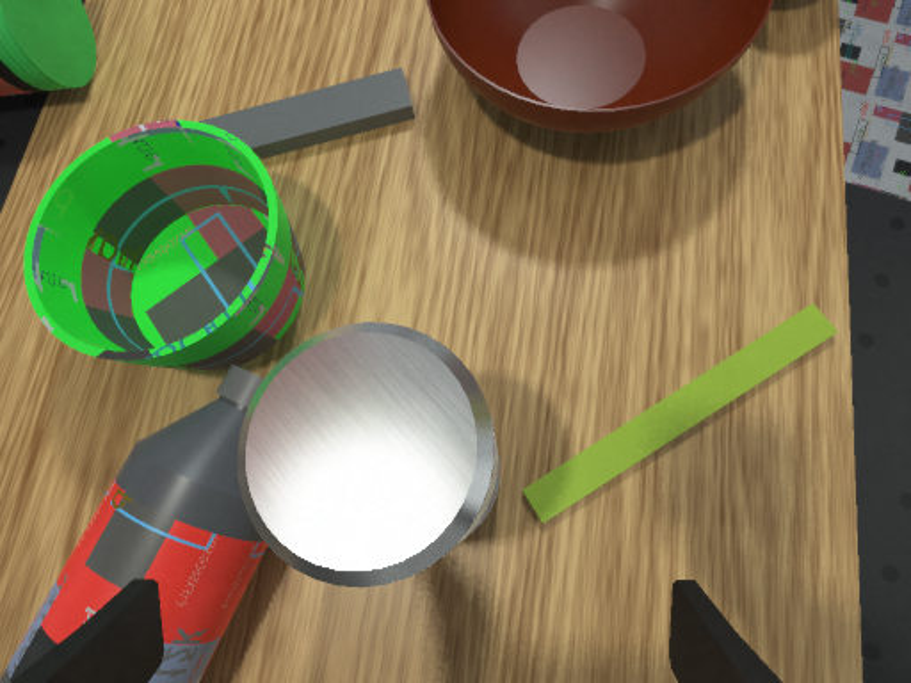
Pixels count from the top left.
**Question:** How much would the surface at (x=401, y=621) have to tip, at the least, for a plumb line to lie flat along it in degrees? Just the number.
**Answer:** 90

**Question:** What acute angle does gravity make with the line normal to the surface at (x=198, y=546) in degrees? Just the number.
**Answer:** 39

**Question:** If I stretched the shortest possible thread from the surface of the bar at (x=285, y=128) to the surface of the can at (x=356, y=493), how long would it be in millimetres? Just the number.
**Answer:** 152

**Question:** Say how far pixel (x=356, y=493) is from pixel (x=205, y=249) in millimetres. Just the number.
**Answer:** 203

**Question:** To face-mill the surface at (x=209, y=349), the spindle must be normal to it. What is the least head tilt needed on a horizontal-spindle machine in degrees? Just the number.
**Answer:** 8

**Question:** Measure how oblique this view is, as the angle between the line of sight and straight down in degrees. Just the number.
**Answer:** 17

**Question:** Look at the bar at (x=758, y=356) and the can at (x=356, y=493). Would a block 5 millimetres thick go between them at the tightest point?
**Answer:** Yes.

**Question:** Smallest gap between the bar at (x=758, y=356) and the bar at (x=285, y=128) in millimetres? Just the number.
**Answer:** 195

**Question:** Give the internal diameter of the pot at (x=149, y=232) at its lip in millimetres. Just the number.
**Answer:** 102

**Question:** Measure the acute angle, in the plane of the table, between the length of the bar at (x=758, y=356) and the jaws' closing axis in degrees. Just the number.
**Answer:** 31

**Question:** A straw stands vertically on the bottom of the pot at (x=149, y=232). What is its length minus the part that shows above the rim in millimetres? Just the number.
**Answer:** 53

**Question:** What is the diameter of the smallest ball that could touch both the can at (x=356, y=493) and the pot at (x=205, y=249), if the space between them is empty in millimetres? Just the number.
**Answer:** 56

